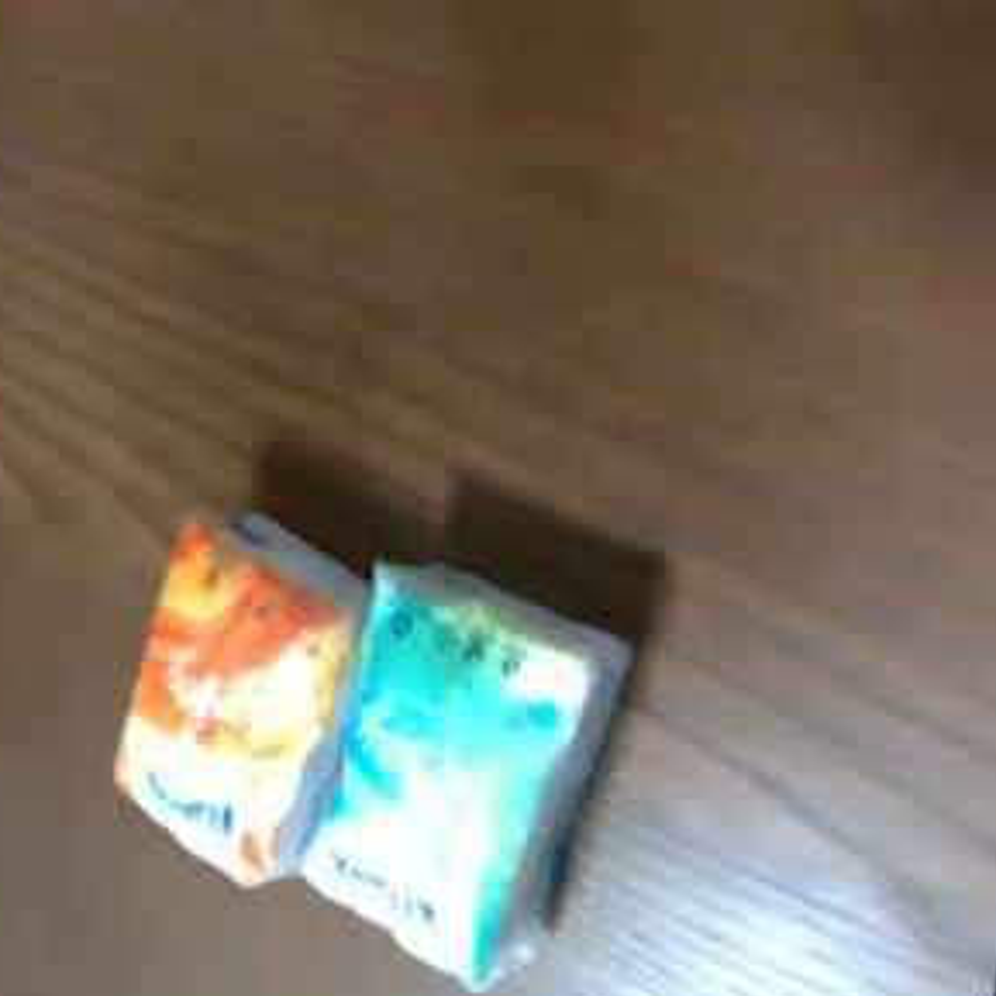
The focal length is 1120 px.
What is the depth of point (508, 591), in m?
0.244
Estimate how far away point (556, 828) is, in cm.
22.7
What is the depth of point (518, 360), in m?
0.237
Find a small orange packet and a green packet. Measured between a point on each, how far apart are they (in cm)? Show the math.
Small orange packet: pixel (232, 728), depth: about 25.0 cm
Green packet: pixel (487, 690), depth: about 21.4 cm
Gap in the image plane: about 5.6 cm
Depth gap = 25.0 - 21.4 = 3.6 cm
Distance = sqrt(gap in the image plane^2 + depth gap^2) = sqrt(5.6^2 + 3.6^2) = 6.7 cm
